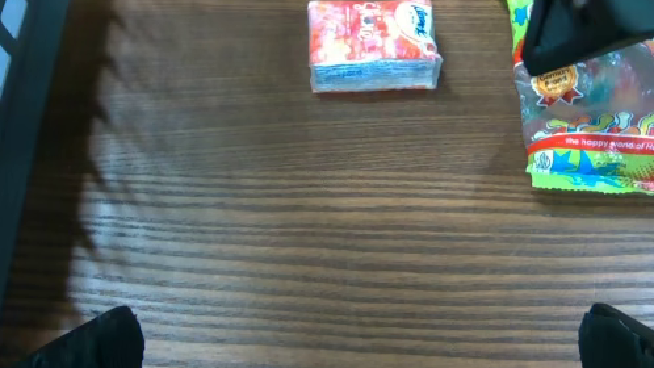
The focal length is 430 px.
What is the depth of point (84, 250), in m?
0.210
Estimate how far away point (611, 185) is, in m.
0.213
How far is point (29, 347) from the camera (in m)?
0.190
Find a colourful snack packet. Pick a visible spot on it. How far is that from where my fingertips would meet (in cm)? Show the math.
Where the fingertips would meet: at (360, 329), depth ≈ 9.5 cm
Colourful snack packet: at (372, 37), depth ≈ 23.8 cm
Forward = object depth - fingertip depth = 23.8 - 9.5 = 14.3 cm
Right of the fingertips ≈ 0.5 cm
Down from the fingertips ≈ -11.2 cm
Straight-line distance = sqrt(forward^2 + right^2 + down^2) = sqrt(14.3^2 + 0.5^2 + (-11.2)^2) = 18.2 cm
